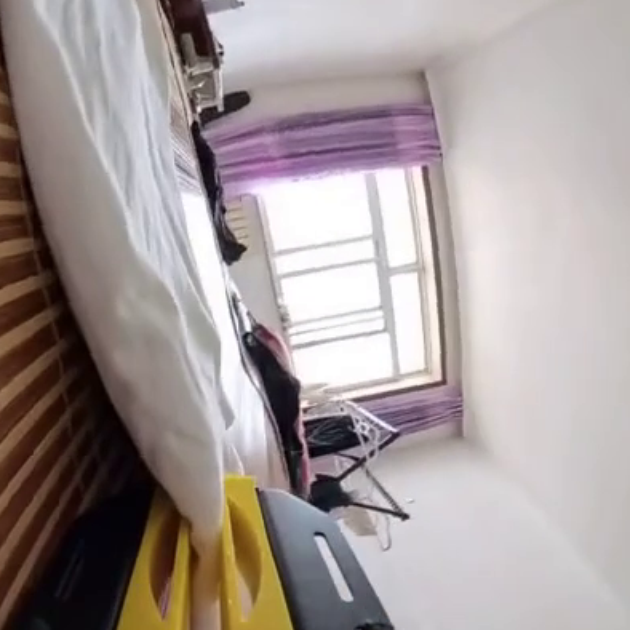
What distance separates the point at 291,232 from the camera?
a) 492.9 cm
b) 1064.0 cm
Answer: a
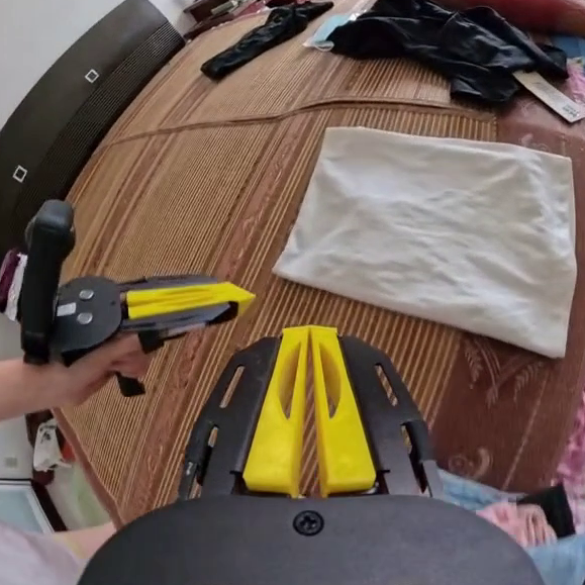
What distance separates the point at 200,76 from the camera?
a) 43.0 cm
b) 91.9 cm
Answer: b
